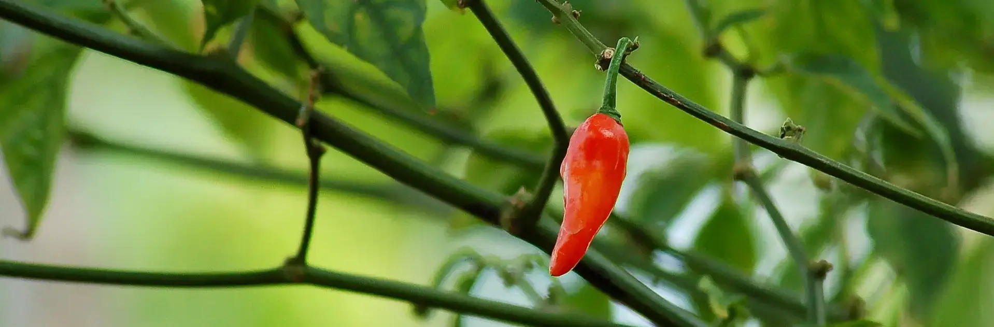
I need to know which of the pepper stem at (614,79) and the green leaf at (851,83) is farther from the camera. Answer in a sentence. Of the pepper stem at (614,79) and the green leaf at (851,83), the one sitting further away is the green leaf.
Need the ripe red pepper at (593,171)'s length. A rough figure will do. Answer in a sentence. Measured along its longest side, the ripe red pepper at (593,171) is about 0.05 m.
